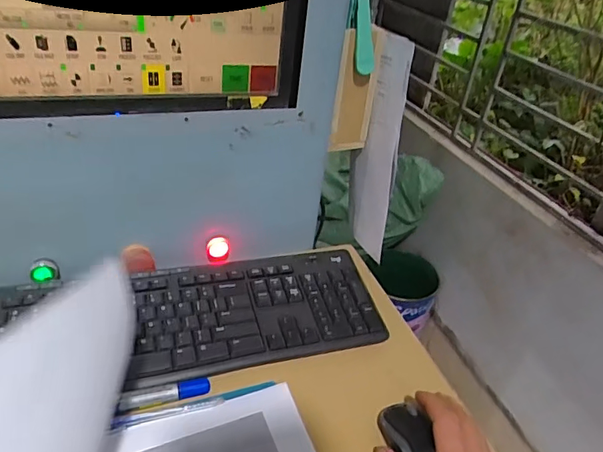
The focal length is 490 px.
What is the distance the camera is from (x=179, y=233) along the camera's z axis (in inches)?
23.54

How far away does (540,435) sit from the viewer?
150.0 cm

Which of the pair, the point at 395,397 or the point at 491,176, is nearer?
the point at 395,397

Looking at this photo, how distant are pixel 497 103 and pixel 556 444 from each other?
6.057ft

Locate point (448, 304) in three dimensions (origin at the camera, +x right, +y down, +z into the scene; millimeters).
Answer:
(559, 298, 1844)

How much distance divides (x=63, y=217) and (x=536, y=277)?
4.374 feet

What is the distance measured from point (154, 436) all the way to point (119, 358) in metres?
0.13

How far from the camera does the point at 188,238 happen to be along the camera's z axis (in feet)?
1.98

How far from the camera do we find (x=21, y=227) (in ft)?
1.68

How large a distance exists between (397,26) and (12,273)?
1.88 meters

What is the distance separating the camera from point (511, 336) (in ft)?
5.15

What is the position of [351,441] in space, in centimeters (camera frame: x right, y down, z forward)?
(4.9, 20.8, 46.8)

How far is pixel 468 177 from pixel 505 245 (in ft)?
0.84

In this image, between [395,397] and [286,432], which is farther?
[395,397]

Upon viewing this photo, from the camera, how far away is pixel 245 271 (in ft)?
1.92

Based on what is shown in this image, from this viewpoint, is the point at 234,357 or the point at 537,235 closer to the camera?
the point at 234,357

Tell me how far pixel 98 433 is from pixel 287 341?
0.23 metres

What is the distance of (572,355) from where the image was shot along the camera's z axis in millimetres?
1346

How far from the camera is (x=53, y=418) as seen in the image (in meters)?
0.29

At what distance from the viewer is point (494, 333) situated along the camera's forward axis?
1633 millimetres

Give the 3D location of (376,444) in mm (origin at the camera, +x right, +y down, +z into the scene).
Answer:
(72, 210, 465)

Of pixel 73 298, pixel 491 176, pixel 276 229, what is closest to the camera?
pixel 73 298

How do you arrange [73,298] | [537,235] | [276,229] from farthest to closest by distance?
1. [537,235]
2. [276,229]
3. [73,298]
